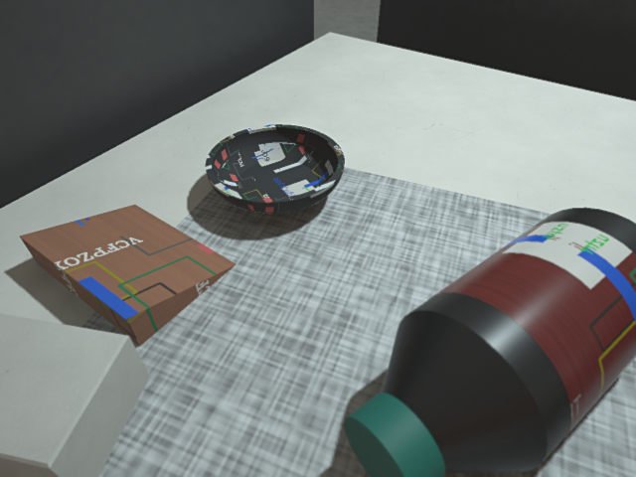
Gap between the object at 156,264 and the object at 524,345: 10 centimetres
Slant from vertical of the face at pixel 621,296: 57 deg
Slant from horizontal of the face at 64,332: 0 deg
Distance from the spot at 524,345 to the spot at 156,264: 17 centimetres
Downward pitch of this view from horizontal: 44 deg
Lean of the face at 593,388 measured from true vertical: 24 deg
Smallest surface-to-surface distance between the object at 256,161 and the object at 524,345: 9 centimetres
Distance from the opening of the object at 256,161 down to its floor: 2 centimetres
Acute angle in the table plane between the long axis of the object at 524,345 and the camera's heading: 53 deg
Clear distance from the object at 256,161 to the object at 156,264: 3 centimetres
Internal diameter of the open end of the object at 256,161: 8 centimetres
